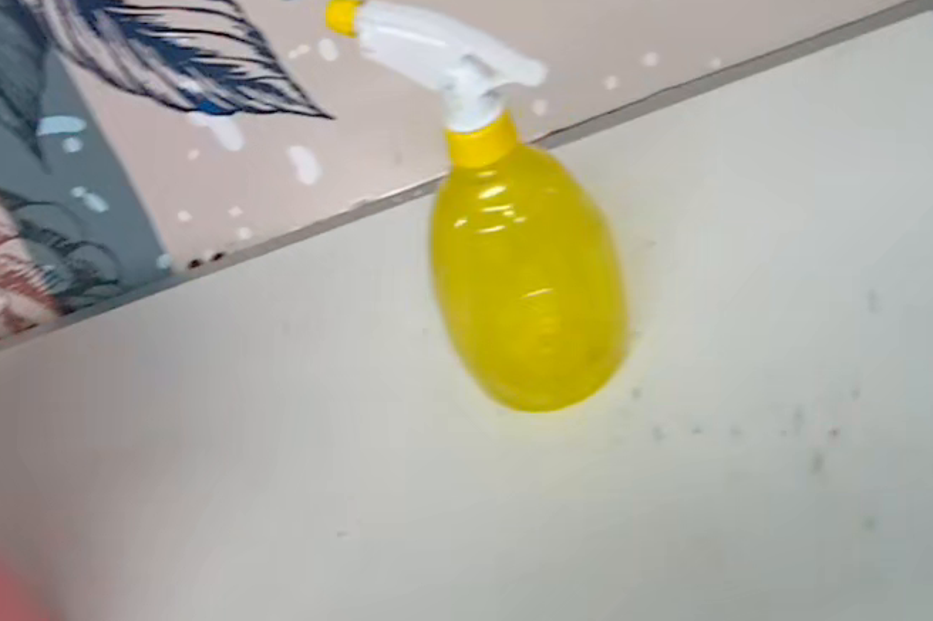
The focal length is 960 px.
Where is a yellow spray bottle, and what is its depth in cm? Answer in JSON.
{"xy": [524, 247], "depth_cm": 40.9}
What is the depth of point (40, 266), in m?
0.673
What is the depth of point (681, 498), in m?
0.405
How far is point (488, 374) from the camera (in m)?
0.457
